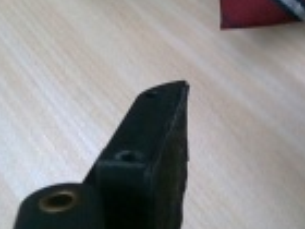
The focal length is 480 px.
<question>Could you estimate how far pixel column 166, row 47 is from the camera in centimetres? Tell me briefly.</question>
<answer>It's about 18.3 centimetres away.</answer>
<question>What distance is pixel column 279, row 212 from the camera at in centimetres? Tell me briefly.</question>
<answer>Close to 15.2 centimetres.</answer>
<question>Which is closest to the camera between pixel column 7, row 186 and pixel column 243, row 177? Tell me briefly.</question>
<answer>Pixel column 243, row 177 sits closer.</answer>
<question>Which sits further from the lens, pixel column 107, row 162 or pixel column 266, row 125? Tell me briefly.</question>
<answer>It's pixel column 266, row 125.</answer>
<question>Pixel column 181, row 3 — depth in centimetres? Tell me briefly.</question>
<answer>Maybe 18.5 centimetres.</answer>
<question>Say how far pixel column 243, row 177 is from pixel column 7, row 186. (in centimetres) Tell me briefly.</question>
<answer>Around 9.1 centimetres.</answer>
